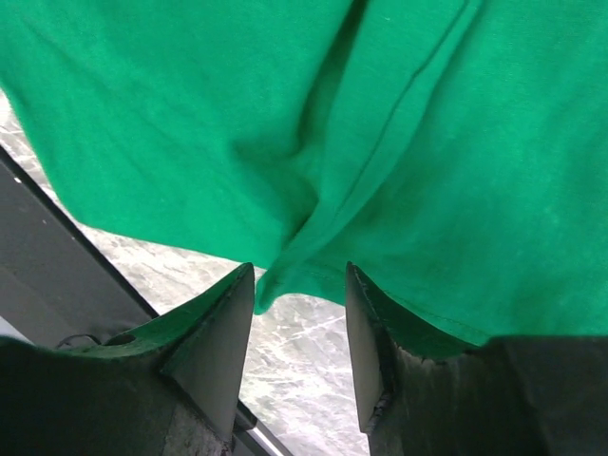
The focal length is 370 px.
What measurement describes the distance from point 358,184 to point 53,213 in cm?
18.3

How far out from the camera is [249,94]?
130mm

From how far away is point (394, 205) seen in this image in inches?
6.31

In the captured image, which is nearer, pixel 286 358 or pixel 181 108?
pixel 181 108

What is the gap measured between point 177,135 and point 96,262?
130 mm

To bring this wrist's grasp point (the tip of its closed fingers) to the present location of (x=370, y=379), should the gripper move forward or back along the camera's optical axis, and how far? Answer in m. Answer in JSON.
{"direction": "back", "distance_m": 0.063}

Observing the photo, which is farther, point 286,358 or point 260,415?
point 260,415

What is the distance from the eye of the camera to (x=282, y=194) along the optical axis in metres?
0.159

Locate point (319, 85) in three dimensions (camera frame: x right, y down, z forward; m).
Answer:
(0.003, -0.052, 0.138)

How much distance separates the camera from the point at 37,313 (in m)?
0.268

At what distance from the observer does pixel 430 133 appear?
0.475 feet

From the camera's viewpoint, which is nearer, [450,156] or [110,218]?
[450,156]

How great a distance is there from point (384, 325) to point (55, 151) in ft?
0.619

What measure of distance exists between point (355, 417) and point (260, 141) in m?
0.215

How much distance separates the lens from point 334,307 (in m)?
0.214

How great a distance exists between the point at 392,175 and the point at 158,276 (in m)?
0.157

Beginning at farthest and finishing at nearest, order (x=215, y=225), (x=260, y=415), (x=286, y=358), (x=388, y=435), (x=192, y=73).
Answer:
(x=260, y=415), (x=286, y=358), (x=215, y=225), (x=192, y=73), (x=388, y=435)

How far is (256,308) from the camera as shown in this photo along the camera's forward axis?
203 millimetres

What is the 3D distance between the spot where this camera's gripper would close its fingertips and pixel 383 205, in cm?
4.7

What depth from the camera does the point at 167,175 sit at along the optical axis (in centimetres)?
18.3

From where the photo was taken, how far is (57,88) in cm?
17.3

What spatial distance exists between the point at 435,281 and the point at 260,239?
0.089m

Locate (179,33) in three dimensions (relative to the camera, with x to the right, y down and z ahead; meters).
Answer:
(-0.046, -0.067, 0.129)

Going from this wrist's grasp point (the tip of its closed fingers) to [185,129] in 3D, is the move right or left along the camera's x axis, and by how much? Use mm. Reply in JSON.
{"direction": "left", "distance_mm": 43}

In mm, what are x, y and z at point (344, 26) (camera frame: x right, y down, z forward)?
(11, -67, 124)

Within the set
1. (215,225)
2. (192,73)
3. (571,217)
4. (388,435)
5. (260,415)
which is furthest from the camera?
(260,415)

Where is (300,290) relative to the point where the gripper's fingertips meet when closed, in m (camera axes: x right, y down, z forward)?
(0.000, 0.015, 0.046)
